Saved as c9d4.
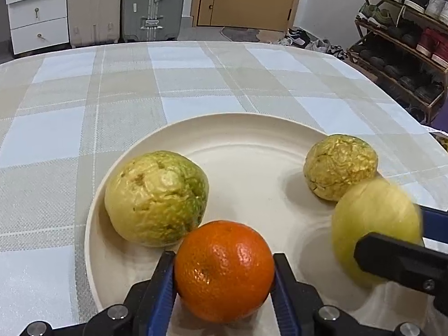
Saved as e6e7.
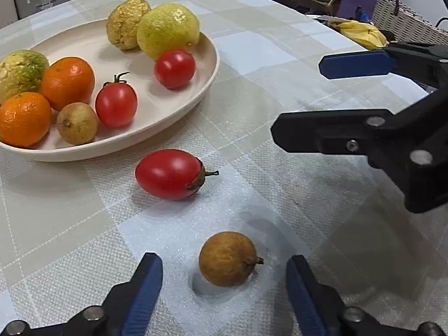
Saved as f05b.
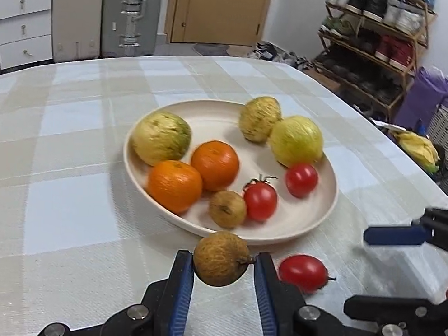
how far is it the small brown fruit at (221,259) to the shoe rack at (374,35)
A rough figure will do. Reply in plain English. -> approx 172 centimetres
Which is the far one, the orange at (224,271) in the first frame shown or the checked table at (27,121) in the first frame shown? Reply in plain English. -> The checked table.
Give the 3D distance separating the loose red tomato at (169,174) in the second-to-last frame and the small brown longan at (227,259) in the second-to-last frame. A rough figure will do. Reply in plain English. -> The distance is about 5 centimetres.
